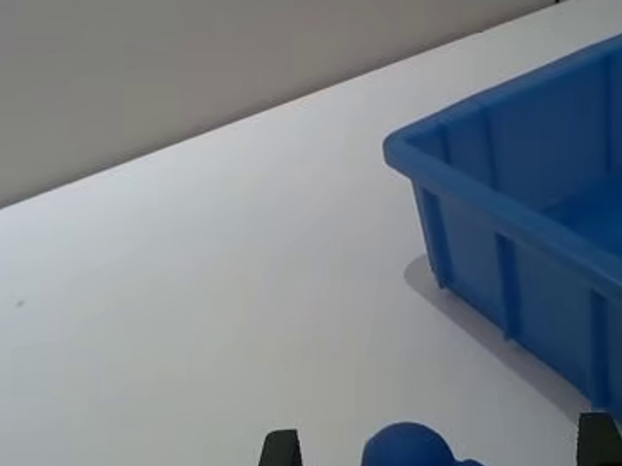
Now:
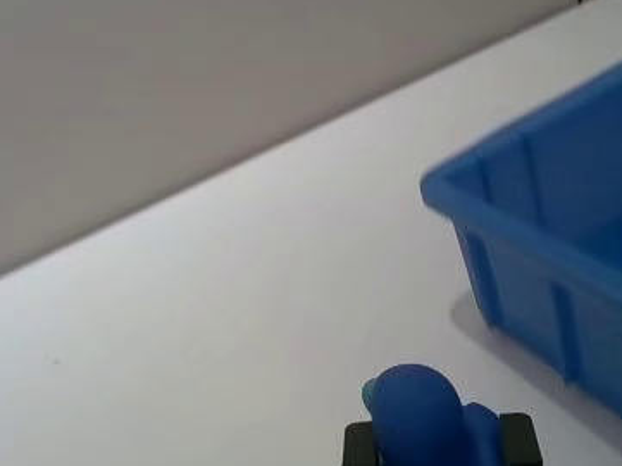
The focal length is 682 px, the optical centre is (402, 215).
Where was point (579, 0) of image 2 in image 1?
[556, 0]
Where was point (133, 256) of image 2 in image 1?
[102, 207]
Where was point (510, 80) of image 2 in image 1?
[483, 68]
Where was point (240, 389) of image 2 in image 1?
[198, 330]
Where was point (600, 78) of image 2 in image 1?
[561, 61]
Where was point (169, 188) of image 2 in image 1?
[143, 147]
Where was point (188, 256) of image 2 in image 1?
[157, 209]
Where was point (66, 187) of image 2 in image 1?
[40, 136]
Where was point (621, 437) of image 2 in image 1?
[551, 387]
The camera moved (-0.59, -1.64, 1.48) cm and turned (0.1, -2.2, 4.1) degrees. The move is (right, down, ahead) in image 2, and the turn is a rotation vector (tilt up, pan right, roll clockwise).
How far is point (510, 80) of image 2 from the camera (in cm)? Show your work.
In image 1: (483, 68)
Lens distortion: small
Without the rotation = (483, 68) rotated by (-0.1, 2.2, -4.1) degrees = (499, 62)
Parallax in y = 62 - 80 = -18 px
Pixels from centre = 62 - 215 = -153 px
Depth = (focal length · move down - pixels from centre · move ahead) / parallax = (682 · (-1.64) - (-153) · 1.48) / (-18) = (-1118.48 - (-226.44)) / (-18) = -892.04 / (-18) = 49.6 cm
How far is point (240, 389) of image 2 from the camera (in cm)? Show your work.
In image 1: (198, 330)
Lens distortion: small
Without the rotation = (198, 330) rotated by (-0.1, 2.2, -4.1) degrees = (235, 343)
Parallax in y = 343 - 389 = -46 px
Pixels from centre = 343 - 215 = 128 px
Depth = (focal length · move down - pixels from centre · move ahead) / parallax = (682 · (-1.64) - 128 · 1.48) / (-46) = (-1118.48 - 189.44) / (-46) = -1307.92 / (-46) = 28.4 cm
